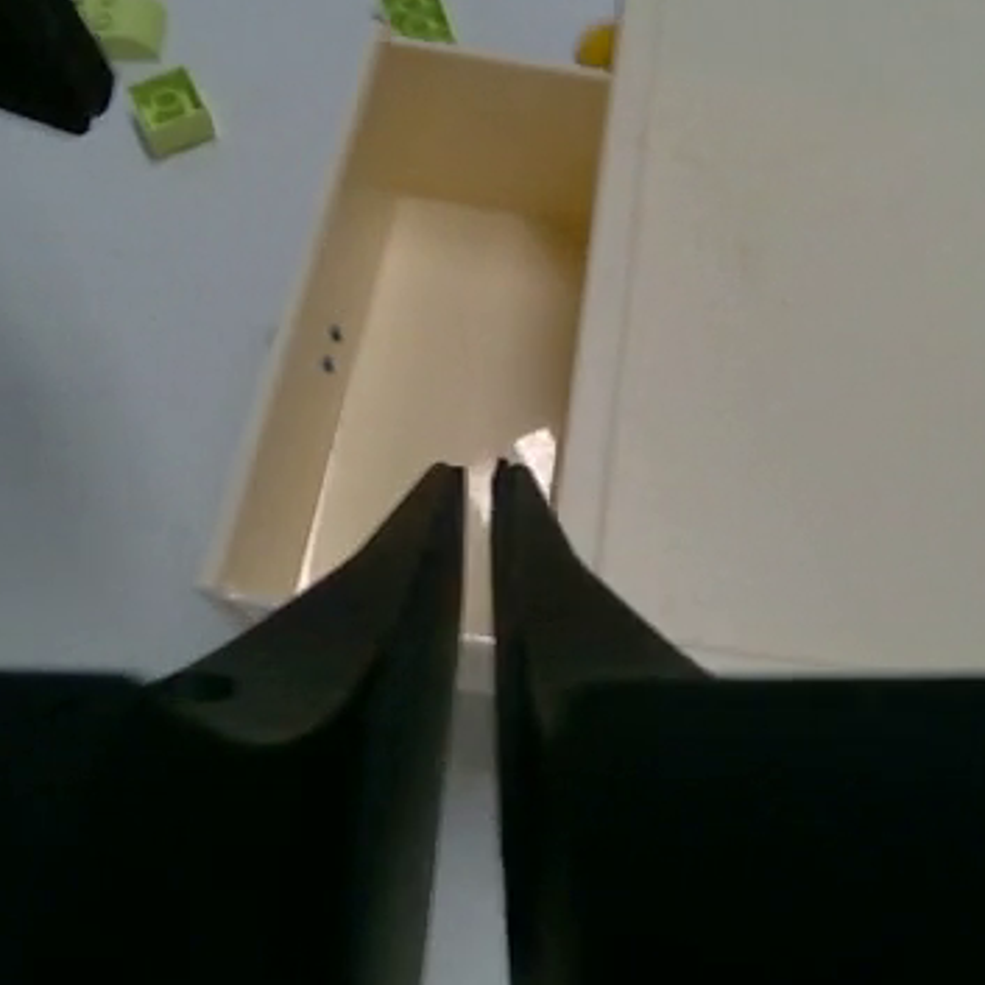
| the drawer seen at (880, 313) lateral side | right |
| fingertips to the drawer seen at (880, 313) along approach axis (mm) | 88 |
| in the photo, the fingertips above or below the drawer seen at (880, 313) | below |
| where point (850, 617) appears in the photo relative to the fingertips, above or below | below |
